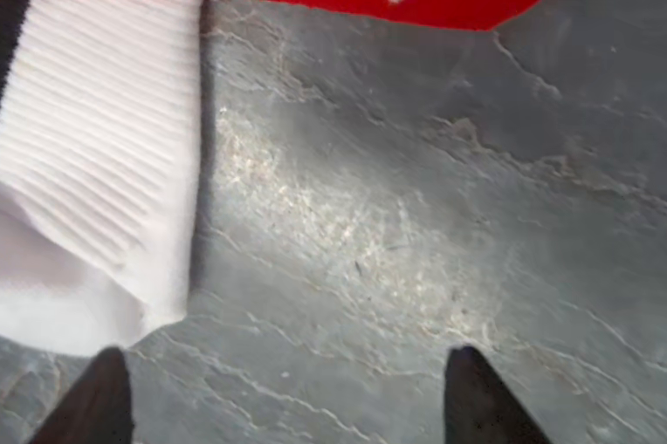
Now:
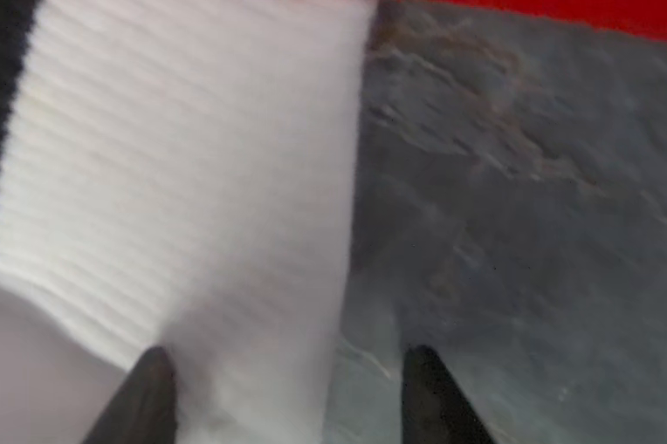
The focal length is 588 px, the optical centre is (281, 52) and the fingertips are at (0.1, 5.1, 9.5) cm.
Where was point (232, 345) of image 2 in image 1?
[130, 226]
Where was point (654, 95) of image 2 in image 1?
[352, 46]
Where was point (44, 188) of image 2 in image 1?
[23, 117]
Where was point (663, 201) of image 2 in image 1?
[369, 109]
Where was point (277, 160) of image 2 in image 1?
[156, 91]
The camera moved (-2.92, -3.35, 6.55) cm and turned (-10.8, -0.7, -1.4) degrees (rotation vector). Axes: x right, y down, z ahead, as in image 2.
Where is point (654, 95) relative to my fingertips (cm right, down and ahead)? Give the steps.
In image 1: (352, 46)
Lens distortion: small
Without the rotation = (352, 46) rotated by (10.8, 0.7, 1.4) degrees = (362, -65)
Parallax in x = 362 - 654 = -292 px
Pixels from centre = 362 - 281 = 81 px
Depth = (focal length × move right - pixels from centre × move ahead) / parallax = (588 × (-2.92) - 81 × 6.55) / (-292) = (-1716.96 - 530.55) / (-292) = -2247.51 / (-292) = 7.7 cm
Right of the camera = (x - centre x) × depth / focal length = (654 - 281) × 7.7 / 588 = 4.9 cm
Down from the camera = (y - centre y) × depth / focal length = (95 - 52) × 7.7 / 588 = 0.6 cm
From the fingertips = (right, down, depth) - fingertips = (4.9, 0.6, 7.7) - (0.1, 5.1, 9.5) = (4.8, -4.5, -1.8) cm
Is that point where the fingertips would close? no
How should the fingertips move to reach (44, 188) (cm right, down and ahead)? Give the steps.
In image 1: (23, 117)
Lens distortion: small
Without the rotation = (23, 117) rotated by (10.8, 0.7, 1.4) degrees = (32, 0)
Parallax in y = 0 - 188 = -188 px
Pixels from centre = 0 - 52 = -52 px
Depth = (focal length × move down - pixels from centre × move ahead) / parallax = (588 × (-3.35) - (-52) × 6.55) / (-188) = (-1969.8 - (-340.6)) / (-188) = -1629.2 / (-188) = 8.7 cm
Right of the camera = (x - centre x) × depth / focal length = (44 - 281) × 8.7 / 588 = -3.5 cm
Down from the camera = (y - centre y) × depth / focal length = (188 - 52) × 8.7 / 588 = 2.0 cm
From the fingertips = (right, down, depth) - fingertips = (-3.5, 2.0, 8.7) - (0.1, 5.1, 9.5) = (-3.6, -3.1, -0.8) cm
Is that point where the fingertips would close? no
